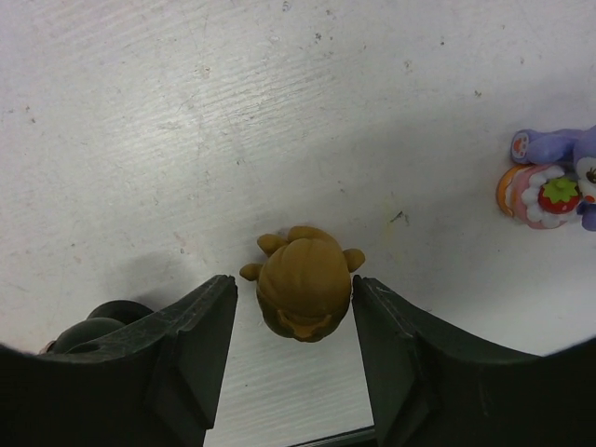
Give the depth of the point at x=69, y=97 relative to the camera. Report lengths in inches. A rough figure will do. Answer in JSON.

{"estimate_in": 6}

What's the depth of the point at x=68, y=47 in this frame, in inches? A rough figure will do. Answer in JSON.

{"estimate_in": 6}

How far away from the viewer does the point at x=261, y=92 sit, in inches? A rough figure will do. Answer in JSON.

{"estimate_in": 6}

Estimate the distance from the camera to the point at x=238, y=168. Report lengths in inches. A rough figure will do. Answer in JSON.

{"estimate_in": 7}

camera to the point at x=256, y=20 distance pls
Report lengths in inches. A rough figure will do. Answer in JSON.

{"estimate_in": 6}

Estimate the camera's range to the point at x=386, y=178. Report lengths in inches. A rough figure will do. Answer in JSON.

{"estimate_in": 6}

